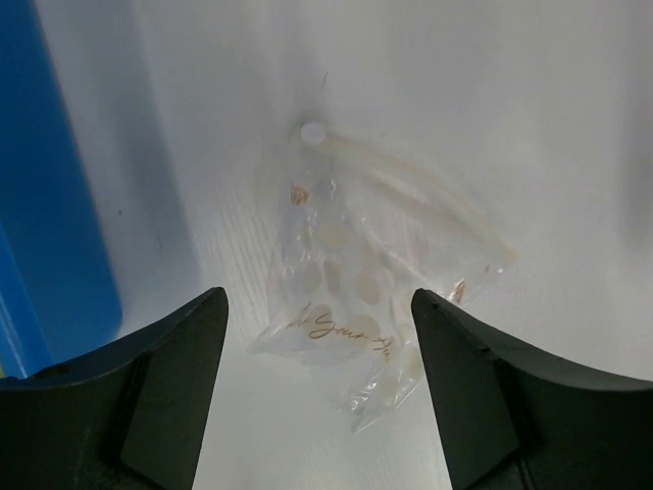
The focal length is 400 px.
Next: the spot at pixel (435, 399) or the spot at pixel (114, 89), which is closer to the camera? the spot at pixel (435, 399)
Tell me which of the spot at pixel (30, 54) and the spot at pixel (345, 467) is more distant from the lens. the spot at pixel (345, 467)
What's farther from the viewpoint: the spot at pixel (612, 272) or the spot at pixel (235, 40)? the spot at pixel (612, 272)
From the camera, how far is the spot at pixel (173, 98)? 25.4 cm
